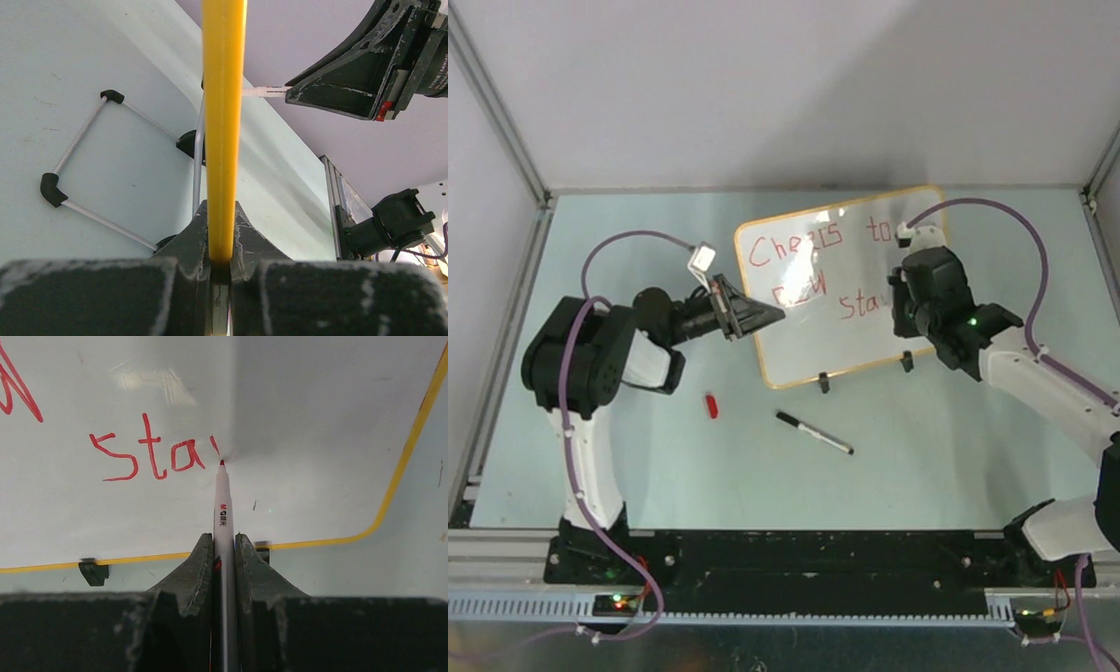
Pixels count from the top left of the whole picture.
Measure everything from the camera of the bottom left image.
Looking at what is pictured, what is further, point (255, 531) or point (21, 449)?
point (255, 531)

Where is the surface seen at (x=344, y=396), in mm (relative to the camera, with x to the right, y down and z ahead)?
(68, -61, 169)

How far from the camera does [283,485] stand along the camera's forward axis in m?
0.214

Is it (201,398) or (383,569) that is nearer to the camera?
(201,398)

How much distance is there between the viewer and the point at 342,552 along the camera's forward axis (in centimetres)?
27.7

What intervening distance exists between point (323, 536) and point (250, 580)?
0.188 m

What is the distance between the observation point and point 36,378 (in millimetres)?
153

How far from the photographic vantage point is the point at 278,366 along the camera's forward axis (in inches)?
6.16

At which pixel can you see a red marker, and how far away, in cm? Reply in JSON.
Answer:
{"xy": [222, 508], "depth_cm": 15.3}

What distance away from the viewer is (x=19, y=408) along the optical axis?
16.3cm

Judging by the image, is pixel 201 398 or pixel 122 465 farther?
pixel 122 465

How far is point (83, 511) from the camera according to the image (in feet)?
0.719

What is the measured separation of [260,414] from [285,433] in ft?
0.069

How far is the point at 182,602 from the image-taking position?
0.068m

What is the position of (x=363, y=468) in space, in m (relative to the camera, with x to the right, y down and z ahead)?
(0.096, -0.024, 0.207)

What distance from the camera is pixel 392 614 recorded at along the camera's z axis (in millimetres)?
33

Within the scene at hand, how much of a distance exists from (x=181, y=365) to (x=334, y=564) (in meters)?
0.216
